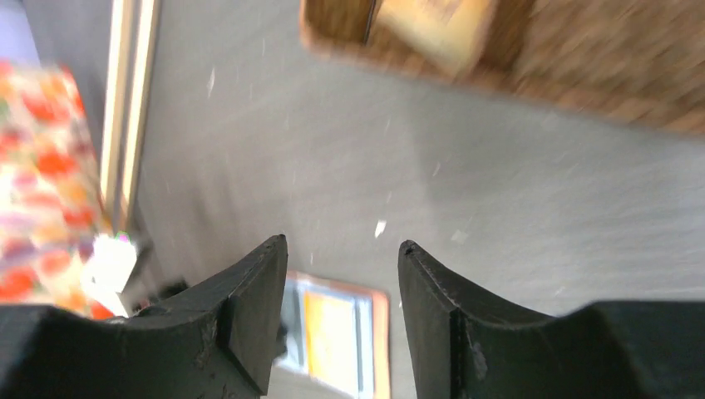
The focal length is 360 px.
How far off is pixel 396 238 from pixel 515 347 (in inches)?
9.42

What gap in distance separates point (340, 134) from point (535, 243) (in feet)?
0.548

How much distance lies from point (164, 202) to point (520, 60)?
43.2cm

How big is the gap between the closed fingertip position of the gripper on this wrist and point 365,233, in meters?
0.153

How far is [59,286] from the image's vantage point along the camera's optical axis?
0.455 meters

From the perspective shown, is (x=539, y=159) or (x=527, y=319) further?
(x=539, y=159)

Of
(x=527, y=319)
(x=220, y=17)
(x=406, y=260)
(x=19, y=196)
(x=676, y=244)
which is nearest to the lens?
(x=527, y=319)

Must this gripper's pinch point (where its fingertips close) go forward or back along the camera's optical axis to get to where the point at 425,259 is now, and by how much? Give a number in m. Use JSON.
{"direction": "back", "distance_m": 0.034}

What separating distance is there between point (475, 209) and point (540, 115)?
0.234ft

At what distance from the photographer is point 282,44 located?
0.317 meters

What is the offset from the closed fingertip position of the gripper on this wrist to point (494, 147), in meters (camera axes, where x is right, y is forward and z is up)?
(0.099, 0.086, 0.055)

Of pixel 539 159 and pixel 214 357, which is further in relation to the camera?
pixel 539 159

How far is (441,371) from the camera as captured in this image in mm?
81

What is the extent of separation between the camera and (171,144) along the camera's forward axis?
435 mm

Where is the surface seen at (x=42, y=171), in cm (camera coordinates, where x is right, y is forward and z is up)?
(-37.1, 43.1, 3.9)

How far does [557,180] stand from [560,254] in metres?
0.047

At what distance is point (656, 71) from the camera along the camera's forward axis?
185 millimetres

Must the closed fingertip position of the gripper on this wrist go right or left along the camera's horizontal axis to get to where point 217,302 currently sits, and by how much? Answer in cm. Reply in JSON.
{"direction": "left", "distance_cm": 2.6}

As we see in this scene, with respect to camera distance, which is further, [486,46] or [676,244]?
[486,46]

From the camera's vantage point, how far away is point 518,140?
0.226 m

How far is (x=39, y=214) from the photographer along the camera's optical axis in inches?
16.97

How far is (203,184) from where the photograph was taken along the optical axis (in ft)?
1.358

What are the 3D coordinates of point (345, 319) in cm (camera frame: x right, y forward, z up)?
(-0.2, 31.1, -10.0)

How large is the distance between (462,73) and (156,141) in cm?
38.3

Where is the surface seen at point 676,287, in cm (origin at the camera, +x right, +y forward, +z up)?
(18.0, 19.5, -4.6)

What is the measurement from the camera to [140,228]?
51.2 centimetres

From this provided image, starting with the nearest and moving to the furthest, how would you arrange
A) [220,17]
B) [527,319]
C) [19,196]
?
[527,319]
[220,17]
[19,196]
